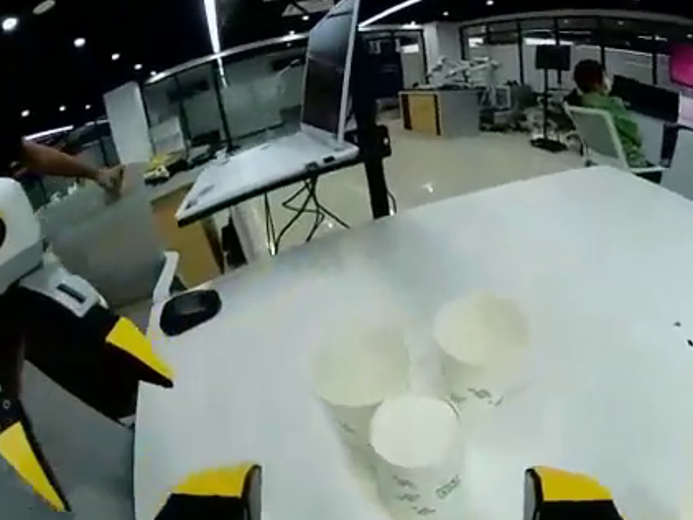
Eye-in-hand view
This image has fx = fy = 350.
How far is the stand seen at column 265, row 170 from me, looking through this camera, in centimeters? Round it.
50
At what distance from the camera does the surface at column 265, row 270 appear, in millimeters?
541
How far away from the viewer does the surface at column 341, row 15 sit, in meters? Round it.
0.43
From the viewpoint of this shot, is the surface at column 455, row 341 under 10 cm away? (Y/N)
N
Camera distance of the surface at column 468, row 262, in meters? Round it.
0.46
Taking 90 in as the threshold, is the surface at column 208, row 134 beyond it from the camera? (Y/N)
Y
